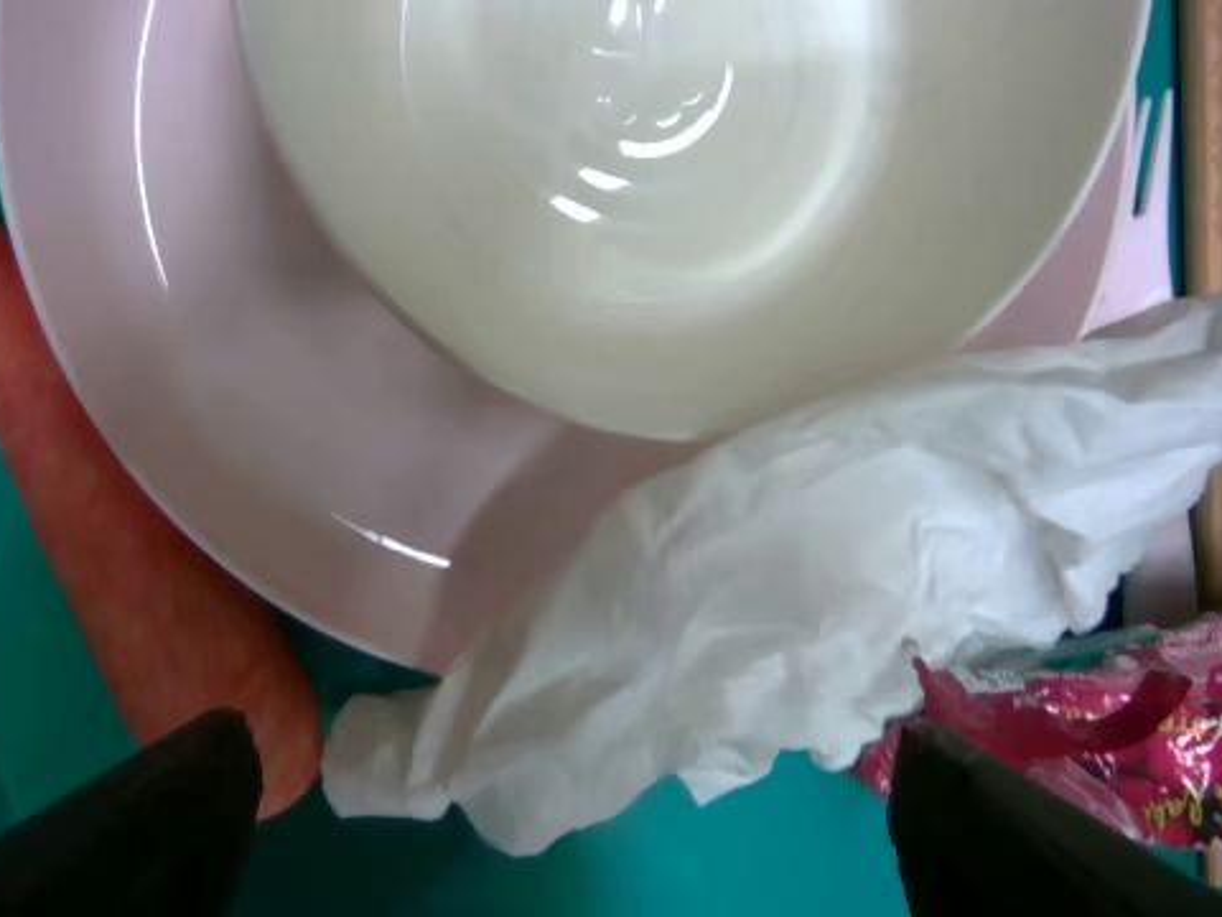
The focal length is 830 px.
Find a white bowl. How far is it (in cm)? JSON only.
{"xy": [696, 205], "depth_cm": 15.3}
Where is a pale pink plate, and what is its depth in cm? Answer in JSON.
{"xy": [385, 492], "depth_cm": 15.5}
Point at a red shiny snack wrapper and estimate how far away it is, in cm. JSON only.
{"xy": [1205, 727], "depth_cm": 17.8}
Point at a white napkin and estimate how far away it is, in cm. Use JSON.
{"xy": [922, 520], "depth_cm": 11.1}
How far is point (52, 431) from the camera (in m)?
0.131
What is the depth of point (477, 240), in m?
0.148
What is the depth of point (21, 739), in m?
0.162
